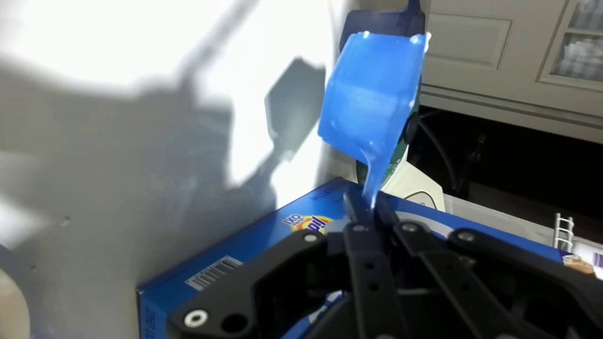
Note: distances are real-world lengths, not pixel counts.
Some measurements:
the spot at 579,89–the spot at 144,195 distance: 1801mm
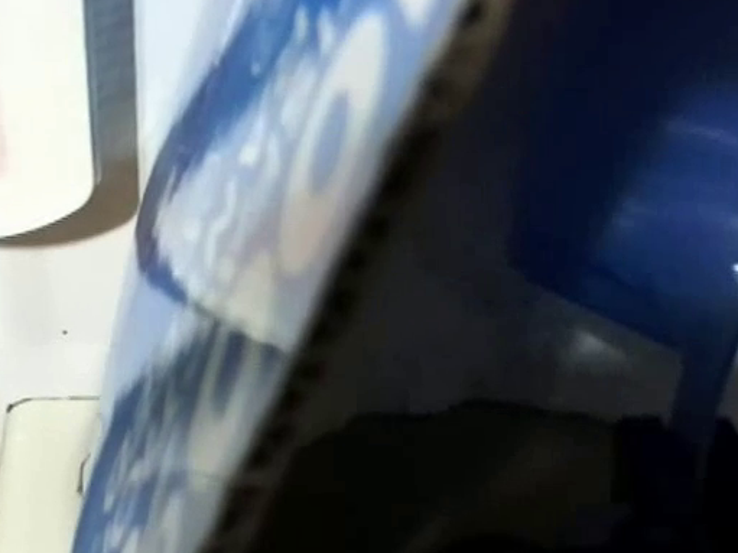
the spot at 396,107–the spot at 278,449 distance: 27mm
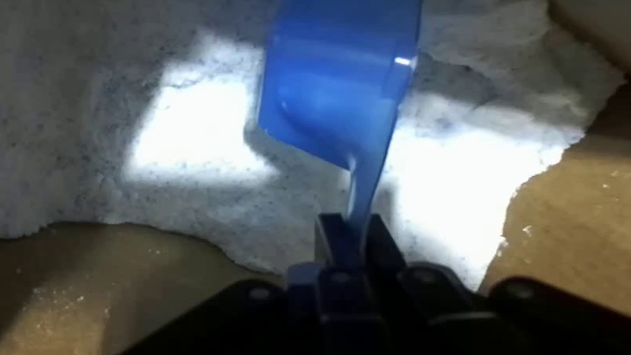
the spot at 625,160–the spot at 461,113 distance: 73mm
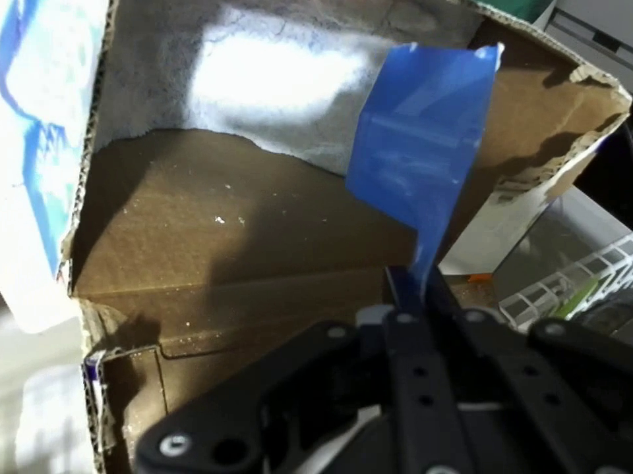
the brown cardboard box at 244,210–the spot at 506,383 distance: 248mm
